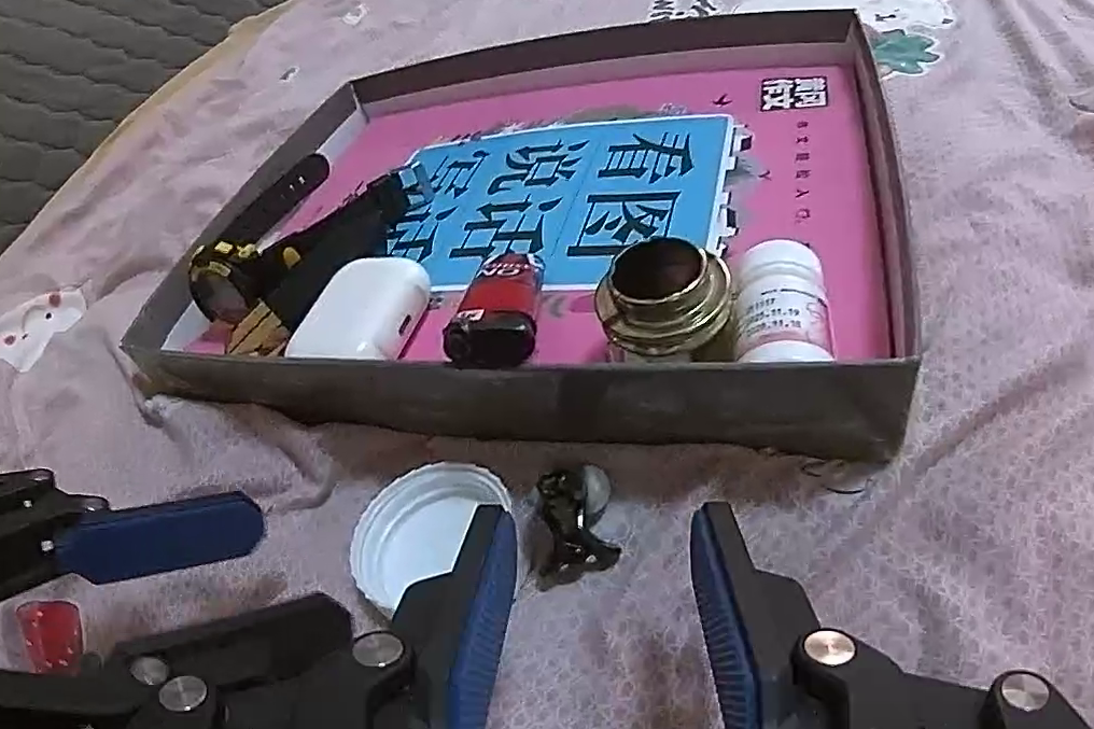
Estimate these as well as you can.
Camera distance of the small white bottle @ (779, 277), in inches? about 6.6 inches
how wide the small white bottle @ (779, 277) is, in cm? about 2.4 centimeters
